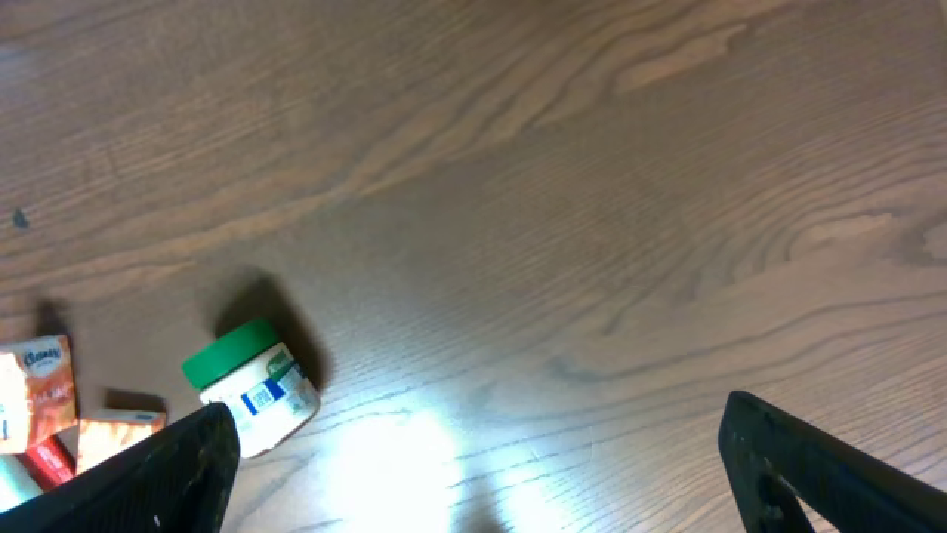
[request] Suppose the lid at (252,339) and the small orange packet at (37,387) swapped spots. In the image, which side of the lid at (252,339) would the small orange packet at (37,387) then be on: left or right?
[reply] right
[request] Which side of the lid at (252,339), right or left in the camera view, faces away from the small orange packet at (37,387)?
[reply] right
